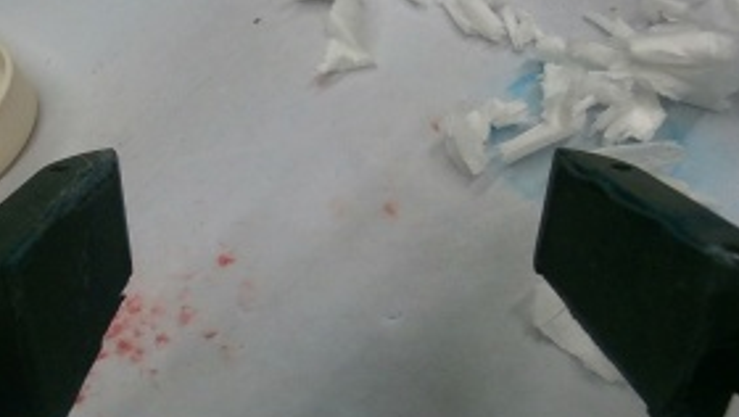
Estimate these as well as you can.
The spot at (217, 246) and the spot at (698, 215): distance in metres? Roughly is fine.
0.11
Tell me how far into the scene the spot at (217, 246) sits, measured from the camera. Answer in metres. Roughly is fine.
0.15
Can you tell how far the spot at (468, 376) is from the camera in metres? Roughly is fine.
0.13
Give the depth of the spot at (634, 162) relative to the camera. Answer in metres. Roughly is fine.
0.15
Report the depth value at the spot at (653, 325). Answer in metres. Roughly is fine.
0.08
What depth would a depth sensor at the camera report for the spot at (698, 215) in metres? Roughly is fine.
0.08
how far away is the spot at (531, 378) from the camera in this shot
Answer in metres. Roughly is fine.
0.12
How far into the scene is the spot at (597, 225), counting from the camera in metres? Roughly is fine.
0.10
